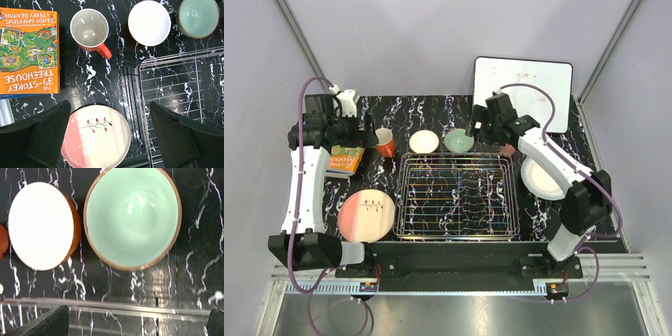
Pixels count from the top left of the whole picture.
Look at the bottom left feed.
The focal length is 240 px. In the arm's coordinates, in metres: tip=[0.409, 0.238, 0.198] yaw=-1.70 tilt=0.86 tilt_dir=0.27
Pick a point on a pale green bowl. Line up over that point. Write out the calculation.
Pale green bowl: pixel (132, 213)
Where the gripper would land: (197, 283)
Offset right in the image ≈ -0.075 m
Offset up in the image ≈ 0.090 m
Image right, in the arm's axes = (cos(yaw), sin(yaw)) = (cos(-1.70), sin(-1.70)) = (-0.129, -0.992)
Image up, in the arm's axes = (-sin(yaw), cos(yaw)) = (0.992, -0.129)
Move = offset right · image right + offset up · image up = -0.075 · (-0.129, -0.992) + 0.090 · (0.992, -0.129) = (0.099, 0.063) m
Target = tip + move = (0.409, 0.238) + (0.099, 0.063) = (0.508, 0.301) m
Length of the move = √(0.099² + 0.063²) = 0.117 m
Lined up to begin with (within 0.02 m)? 0.117 ≥ 0.02, so no
